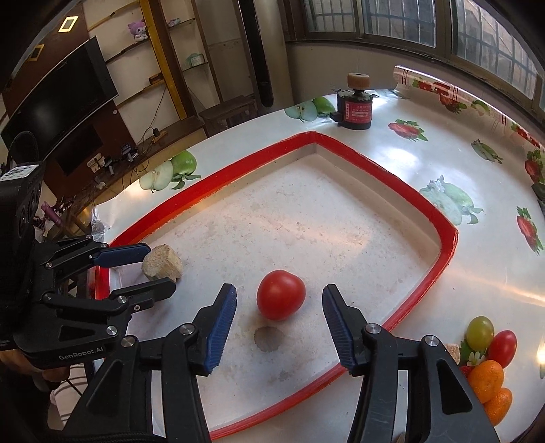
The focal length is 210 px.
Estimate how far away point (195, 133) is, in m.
1.462
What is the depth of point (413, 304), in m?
0.109
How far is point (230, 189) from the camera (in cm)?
22.8
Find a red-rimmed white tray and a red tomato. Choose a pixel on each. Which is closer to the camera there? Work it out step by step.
Red-rimmed white tray: pixel (307, 207), depth ≈ 20.1 cm
Red tomato: pixel (281, 292), depth ≈ 12.8 cm
Comparison: 12.8 < 20.1
Closer: red tomato
